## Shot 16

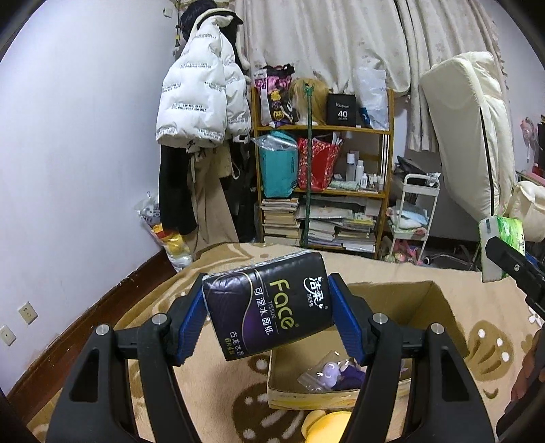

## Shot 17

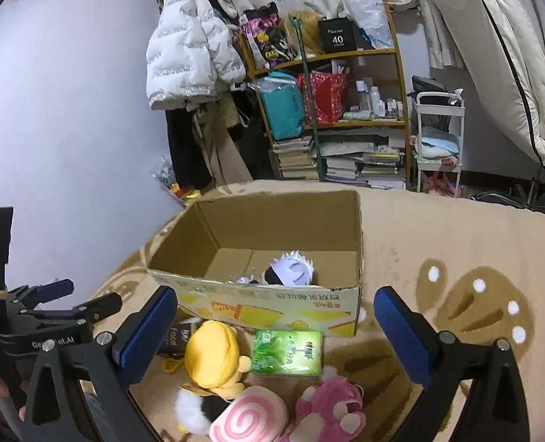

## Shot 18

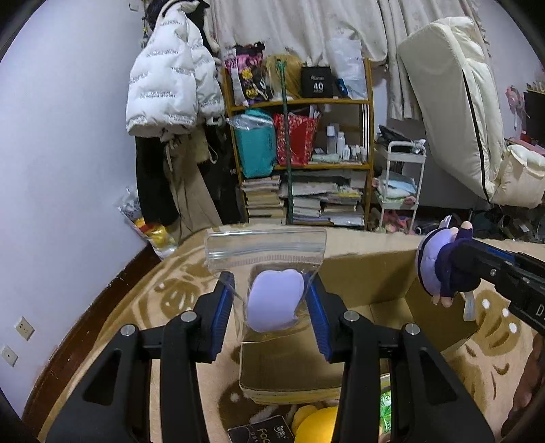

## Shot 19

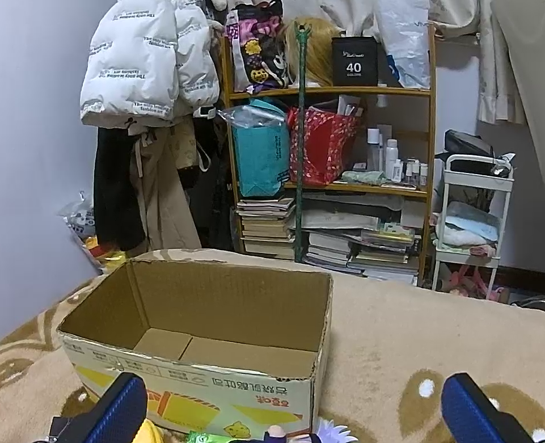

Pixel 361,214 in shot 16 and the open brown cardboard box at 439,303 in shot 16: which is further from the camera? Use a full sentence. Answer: Between pixel 361,214 in shot 16 and the open brown cardboard box at 439,303 in shot 16, the more distant from the lens is pixel 361,214 in shot 16.
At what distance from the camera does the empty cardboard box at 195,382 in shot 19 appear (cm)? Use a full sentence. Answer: The empty cardboard box at 195,382 in shot 19 appears at a camera distance of 24.2 cm.
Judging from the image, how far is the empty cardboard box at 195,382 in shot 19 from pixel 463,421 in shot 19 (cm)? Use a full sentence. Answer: Measured point to point, the empty cardboard box at 195,382 in shot 19 and pixel 463,421 in shot 19 are 21.2 cm apart.
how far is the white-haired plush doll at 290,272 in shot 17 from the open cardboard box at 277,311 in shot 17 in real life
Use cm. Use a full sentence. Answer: The 3D distance between the open cardboard box at 277,311 in shot 17 and the white-haired plush doll at 290,272 in shot 17 comes to 5.9 cm.
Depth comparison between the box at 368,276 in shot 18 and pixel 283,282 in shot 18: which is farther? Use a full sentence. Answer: Comparing how far the box at 368,276 in shot 18 and pixel 283,282 in shot 18 are from the camera, the farther is the box at 368,276 in shot 18.
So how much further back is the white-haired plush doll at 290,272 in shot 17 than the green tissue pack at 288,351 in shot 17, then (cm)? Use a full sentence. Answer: The additional distance from the camera to the white-haired plush doll at 290,272 in shot 17, beyond the green tissue pack at 288,351 in shot 17, is 5.5 cm.
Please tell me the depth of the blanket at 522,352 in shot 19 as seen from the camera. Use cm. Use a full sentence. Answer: The z-distance from the camera to the blanket at 522,352 in shot 19 is 33.9 cm.
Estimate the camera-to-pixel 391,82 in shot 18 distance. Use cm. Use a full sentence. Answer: Seen from the camera, pixel 391,82 in shot 18 lies at a depth of 80.8 cm.
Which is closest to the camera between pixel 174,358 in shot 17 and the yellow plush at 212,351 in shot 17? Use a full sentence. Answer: Out of pixel 174,358 in shot 17 and the yellow plush at 212,351 in shot 17, closest to the camera is the yellow plush at 212,351 in shot 17.
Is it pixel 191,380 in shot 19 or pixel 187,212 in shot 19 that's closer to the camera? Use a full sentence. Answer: Between pixel 187,212 in shot 19 and pixel 191,380 in shot 19, the nearer to the camera turns out to be pixel 191,380 in shot 19.
